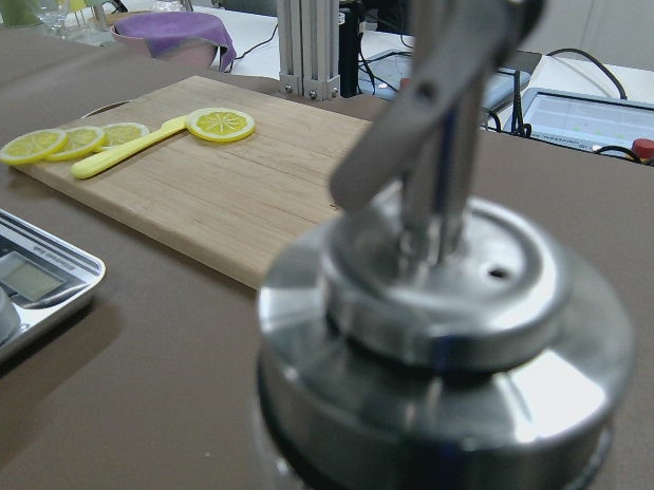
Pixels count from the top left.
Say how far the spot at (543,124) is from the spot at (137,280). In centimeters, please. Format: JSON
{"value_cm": 60.5}
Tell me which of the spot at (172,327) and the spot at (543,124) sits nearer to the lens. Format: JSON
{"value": "spot at (172,327)"}
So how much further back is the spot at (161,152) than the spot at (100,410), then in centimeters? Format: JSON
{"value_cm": 18.7}
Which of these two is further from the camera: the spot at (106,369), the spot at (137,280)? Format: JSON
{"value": "spot at (137,280)"}
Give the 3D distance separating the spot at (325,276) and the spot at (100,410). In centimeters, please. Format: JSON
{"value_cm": 17.1}
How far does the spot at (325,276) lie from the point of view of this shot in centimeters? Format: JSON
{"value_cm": 13.7}
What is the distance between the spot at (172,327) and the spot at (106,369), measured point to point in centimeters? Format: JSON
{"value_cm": 4.1}
